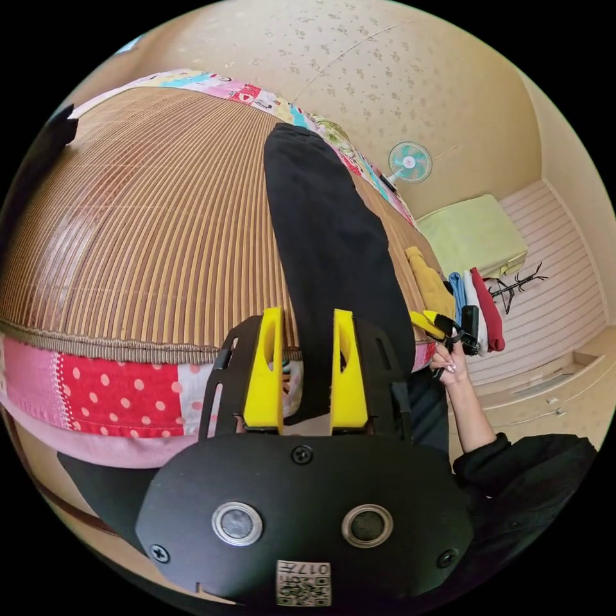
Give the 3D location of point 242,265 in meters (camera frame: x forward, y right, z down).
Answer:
(0.186, -0.076, -0.052)

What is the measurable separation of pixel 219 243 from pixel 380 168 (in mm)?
1933

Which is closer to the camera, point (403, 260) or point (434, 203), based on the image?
point (403, 260)

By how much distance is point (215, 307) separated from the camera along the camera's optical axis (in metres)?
0.154

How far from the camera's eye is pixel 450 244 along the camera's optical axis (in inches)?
70.24

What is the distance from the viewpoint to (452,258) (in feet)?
5.799

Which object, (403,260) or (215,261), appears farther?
(403,260)

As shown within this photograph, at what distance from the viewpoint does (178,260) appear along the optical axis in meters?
0.144

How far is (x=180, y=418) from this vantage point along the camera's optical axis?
11.8 cm

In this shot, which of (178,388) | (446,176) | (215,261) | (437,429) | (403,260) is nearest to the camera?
(178,388)

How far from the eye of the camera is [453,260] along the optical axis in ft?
5.778

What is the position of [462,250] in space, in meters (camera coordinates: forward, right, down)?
(1.682, 1.829, -0.769)

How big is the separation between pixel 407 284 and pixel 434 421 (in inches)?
17.90

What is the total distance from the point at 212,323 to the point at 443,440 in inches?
24.73

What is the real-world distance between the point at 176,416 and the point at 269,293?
15.1 cm

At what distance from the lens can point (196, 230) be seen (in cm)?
16.4

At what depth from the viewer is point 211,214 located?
0.181m

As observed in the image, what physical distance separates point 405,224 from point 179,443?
1.321 metres

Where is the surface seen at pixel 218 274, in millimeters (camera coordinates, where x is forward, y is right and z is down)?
(166, -93, -40)

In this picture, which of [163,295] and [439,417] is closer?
[163,295]

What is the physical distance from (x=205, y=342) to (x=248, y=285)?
7.4cm

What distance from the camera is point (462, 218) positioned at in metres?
1.662

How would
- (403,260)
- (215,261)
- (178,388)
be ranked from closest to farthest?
(178,388) → (215,261) → (403,260)
